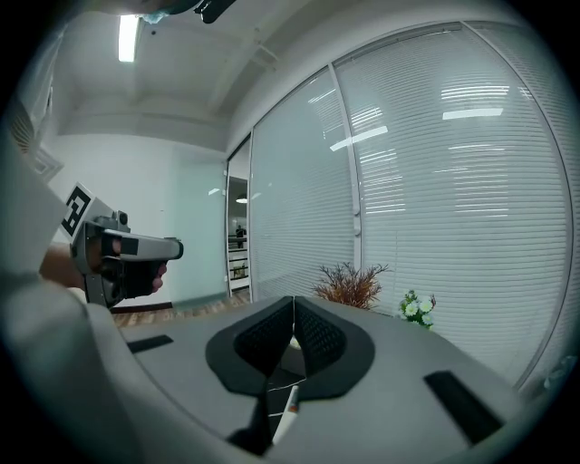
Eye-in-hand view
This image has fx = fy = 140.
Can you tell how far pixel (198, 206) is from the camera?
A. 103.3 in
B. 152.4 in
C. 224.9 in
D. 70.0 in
D.
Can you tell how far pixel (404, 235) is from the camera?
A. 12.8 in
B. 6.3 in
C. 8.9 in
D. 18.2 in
D.
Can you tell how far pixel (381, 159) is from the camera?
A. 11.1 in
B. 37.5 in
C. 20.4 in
C.
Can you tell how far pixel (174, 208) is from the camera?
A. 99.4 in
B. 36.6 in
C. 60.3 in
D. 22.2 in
C.
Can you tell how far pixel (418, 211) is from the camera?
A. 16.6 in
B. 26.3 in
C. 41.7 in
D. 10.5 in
A.
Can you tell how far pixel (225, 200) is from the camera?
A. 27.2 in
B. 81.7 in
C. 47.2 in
B.
